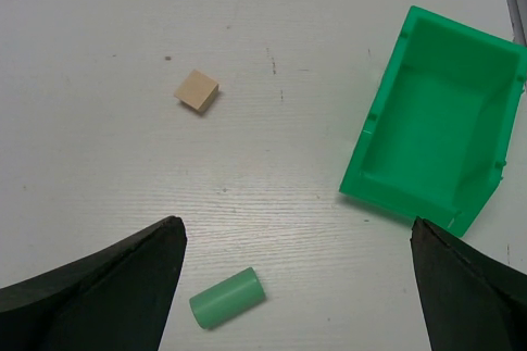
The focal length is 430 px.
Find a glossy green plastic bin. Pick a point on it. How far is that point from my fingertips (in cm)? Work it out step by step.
Where the fingertips would meet: pixel (297, 228), depth ≈ 14.9 cm
Glossy green plastic bin: pixel (429, 152), depth ≈ 43.6 cm
Ahead = object depth − fingertip depth = 43.6 − 14.9 = 28.7 cm
Right of the fingertips ≈ 12.3 cm
Down from the fingertips ≈ -4.6 cm
Total distance = √(ahead² + right² + down²) = √(28.7² + 12.3² + (-4.6)²) = 31.6 cm
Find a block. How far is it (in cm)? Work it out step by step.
Position in the image: (198, 90)
Opposite edges: (183, 81), (212, 100)
Size in the image = √((212 − 183)² + (100 − 81)²) = 35 px
True size ≈ 3.4 cm
Depth = focal length × true size ÷ size in the image = 430 × 3.4 ÷ 35 = 41.8 cm
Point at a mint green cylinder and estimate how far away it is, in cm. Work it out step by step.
Position in the image: (239, 293)
Opposite edges: (194, 316), (260, 282)
Size in the image = √((260 − 194)² + (316 − 282)²) = 74 px
True size ≈ 6.1 cm
Depth = focal length × true size ÷ size in the image = 430 × 6.1 ÷ 74 = 35.4 cm
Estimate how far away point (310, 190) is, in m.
0.419
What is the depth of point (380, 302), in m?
0.393
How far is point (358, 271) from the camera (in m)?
0.400
